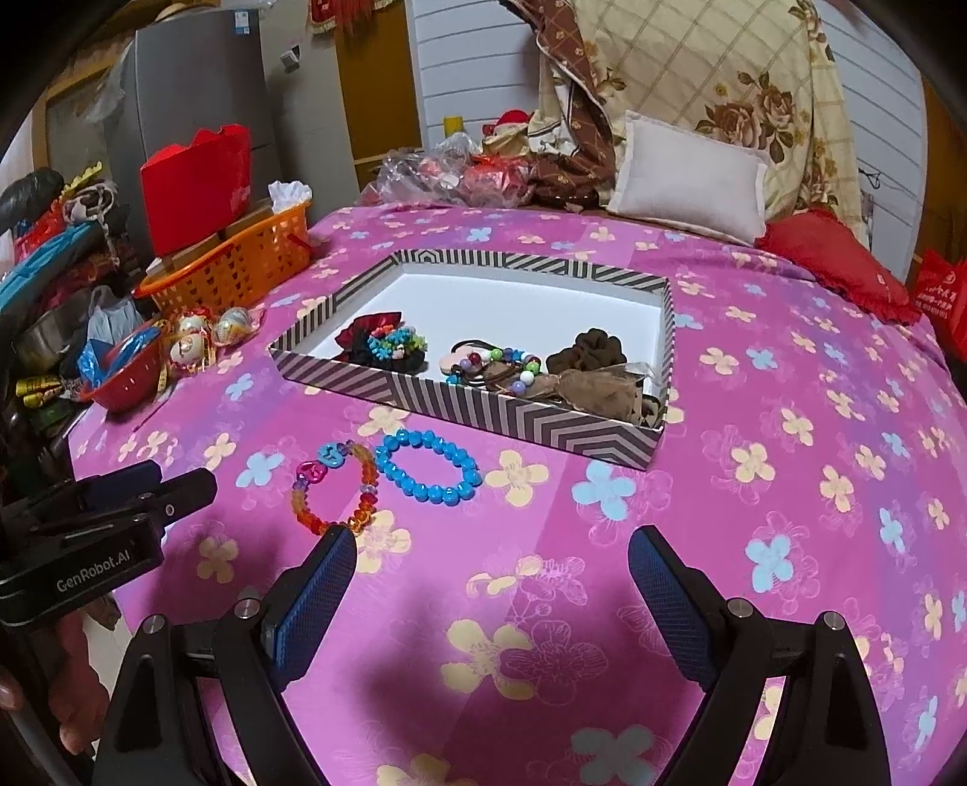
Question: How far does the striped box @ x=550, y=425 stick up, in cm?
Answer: It's 3.1 centimeters tall.

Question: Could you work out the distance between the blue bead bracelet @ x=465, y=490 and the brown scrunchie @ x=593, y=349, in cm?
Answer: About 14.5 centimeters, straight-line.

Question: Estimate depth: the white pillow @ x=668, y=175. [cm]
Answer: Maybe 68.1 centimeters.

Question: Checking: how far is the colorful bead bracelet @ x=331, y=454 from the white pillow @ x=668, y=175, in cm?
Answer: It comes to 95.8 centimeters.

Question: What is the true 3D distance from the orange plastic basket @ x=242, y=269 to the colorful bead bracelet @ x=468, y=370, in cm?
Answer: About 43.9 centimeters.

